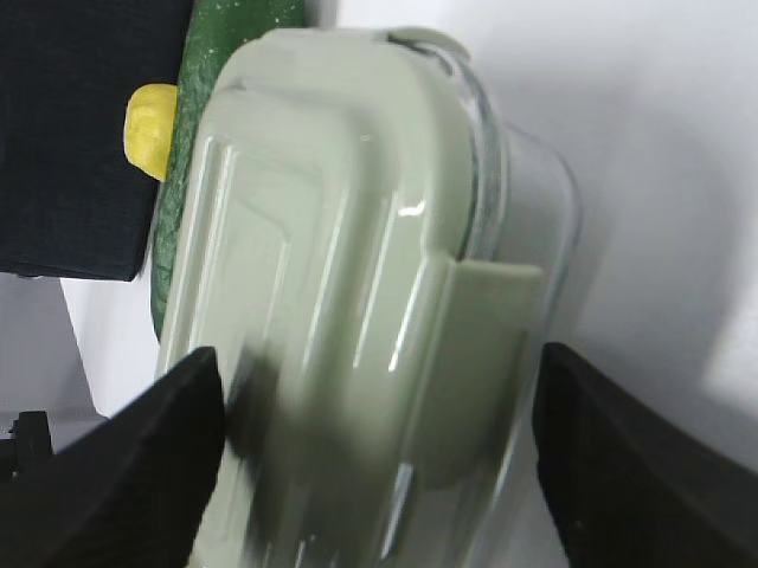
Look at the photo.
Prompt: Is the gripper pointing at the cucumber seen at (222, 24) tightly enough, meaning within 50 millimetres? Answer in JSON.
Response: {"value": false}

